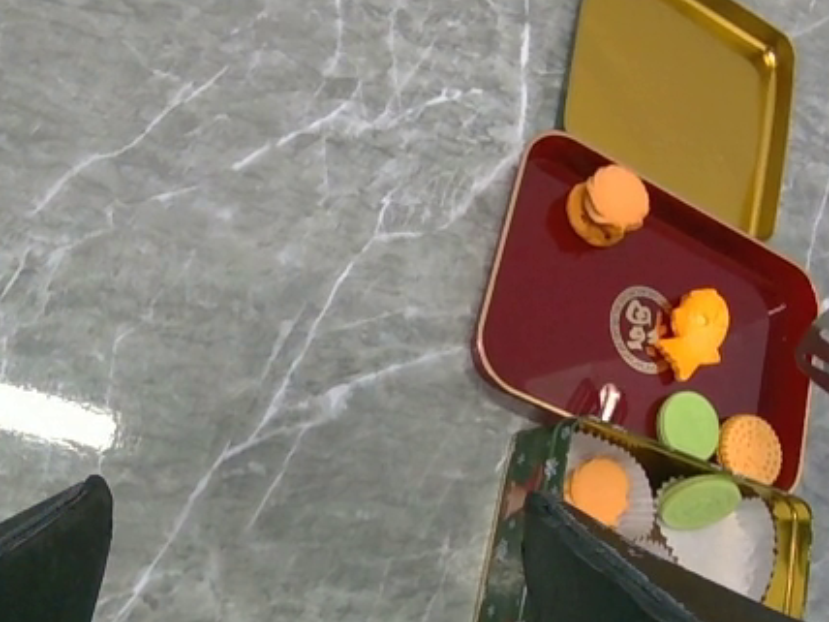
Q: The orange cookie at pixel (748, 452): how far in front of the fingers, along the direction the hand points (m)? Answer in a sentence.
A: It's 0.201m.
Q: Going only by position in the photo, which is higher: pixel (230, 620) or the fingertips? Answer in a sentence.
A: In the photo, the fingertips appear higher than pixel (230, 620).
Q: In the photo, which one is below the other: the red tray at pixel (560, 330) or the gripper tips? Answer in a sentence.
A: The gripper tips appear below the red tray at pixel (560, 330) in the photo.
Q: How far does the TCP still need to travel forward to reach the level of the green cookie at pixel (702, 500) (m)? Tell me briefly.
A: Roughly 0.153m.
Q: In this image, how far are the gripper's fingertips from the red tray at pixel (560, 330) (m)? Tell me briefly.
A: 0.332m away.
